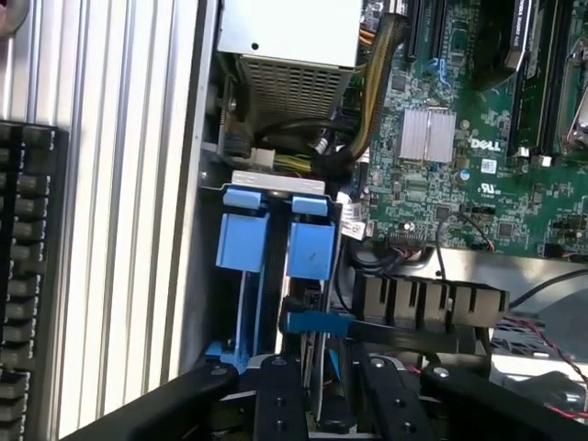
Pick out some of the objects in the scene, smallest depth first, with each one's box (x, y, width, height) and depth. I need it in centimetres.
- black cable bundle: [254, 118, 101, 25]; 22.6 cm
- black cable bundle: [311, 14, 97, 163]; 23.0 cm
- black cable bundle: [509, 268, 79, 42]; 28.5 cm
- black cable bundle: [334, 238, 71, 76]; 30.3 cm
- silver heat sink: [399, 108, 57, 55]; 30.3 cm
- green motherboard: [361, 0, 227, 258]; 31.4 cm

